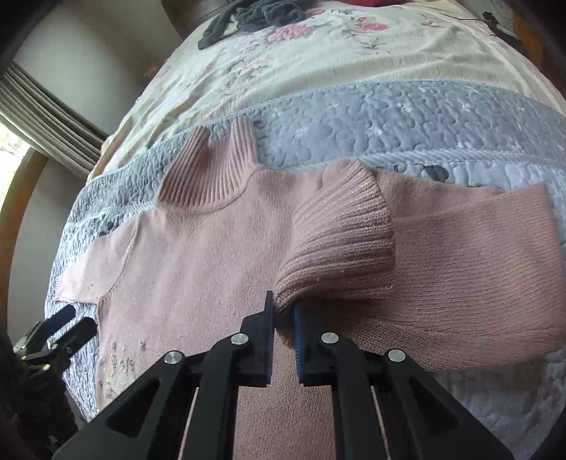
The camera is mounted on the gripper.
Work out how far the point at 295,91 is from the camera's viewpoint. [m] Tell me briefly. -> The point at 295,91 is at a depth of 0.292 m.
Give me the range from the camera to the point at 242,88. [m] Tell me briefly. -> In this image, the depth of the point at 242,88 is roughly 0.360 m.
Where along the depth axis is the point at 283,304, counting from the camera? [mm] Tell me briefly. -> The estimated depth of the point at 283,304 from the camera is 118 mm.
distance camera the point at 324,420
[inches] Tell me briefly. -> The point at 324,420 appears at a camera distance of 4.7 in.
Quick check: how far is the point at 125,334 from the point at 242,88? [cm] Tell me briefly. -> The point at 125,334 and the point at 242,88 sit about 48.9 cm from each other.
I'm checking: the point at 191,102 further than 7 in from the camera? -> Yes.
